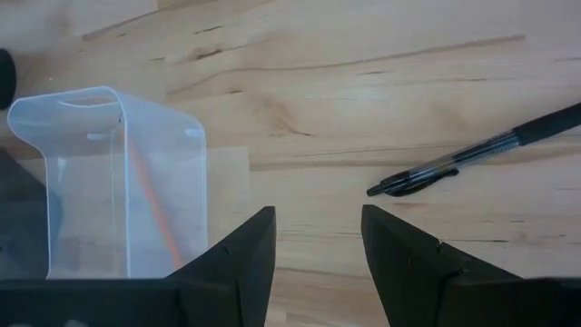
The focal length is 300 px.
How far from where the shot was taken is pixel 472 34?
175 mm

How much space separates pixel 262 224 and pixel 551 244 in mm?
172

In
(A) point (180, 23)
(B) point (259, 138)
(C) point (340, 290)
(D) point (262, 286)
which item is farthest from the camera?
(A) point (180, 23)

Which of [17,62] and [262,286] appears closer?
[262,286]

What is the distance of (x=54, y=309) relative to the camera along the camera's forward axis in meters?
0.037

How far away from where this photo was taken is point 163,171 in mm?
275

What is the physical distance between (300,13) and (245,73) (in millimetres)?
62

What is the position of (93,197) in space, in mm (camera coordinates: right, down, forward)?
(-217, 35, 321)

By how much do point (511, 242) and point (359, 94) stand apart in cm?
12.9

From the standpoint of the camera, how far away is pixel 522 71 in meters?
0.166

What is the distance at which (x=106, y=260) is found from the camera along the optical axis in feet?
1.034

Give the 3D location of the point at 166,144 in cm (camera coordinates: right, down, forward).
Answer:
(-9.3, -1.5, 22.0)

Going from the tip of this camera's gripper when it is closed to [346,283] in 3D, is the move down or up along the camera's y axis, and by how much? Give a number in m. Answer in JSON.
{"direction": "down", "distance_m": 0.066}

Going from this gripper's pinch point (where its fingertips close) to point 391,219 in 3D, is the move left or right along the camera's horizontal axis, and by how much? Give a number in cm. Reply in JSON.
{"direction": "right", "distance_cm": 2.1}

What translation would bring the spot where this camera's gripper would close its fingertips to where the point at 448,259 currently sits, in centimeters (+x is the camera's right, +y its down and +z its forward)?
(2.4, 0.3, -4.3)

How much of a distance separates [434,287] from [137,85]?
0.308 m

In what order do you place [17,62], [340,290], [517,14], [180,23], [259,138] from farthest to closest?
[17,62] → [180,23] → [259,138] → [340,290] → [517,14]

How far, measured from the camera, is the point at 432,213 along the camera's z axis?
18.7 centimetres

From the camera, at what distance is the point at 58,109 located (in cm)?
24.1

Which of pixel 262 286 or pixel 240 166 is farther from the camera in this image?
pixel 240 166

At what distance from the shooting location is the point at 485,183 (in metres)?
0.175

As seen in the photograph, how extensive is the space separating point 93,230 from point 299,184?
9.87 inches

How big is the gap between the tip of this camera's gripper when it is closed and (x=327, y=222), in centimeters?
11.0

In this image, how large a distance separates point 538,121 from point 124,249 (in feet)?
1.168

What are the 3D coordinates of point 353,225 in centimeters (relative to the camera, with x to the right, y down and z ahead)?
(4.3, 4.2, 20.7)

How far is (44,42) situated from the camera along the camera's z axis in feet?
1.144

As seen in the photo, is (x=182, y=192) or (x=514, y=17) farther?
(x=182, y=192)
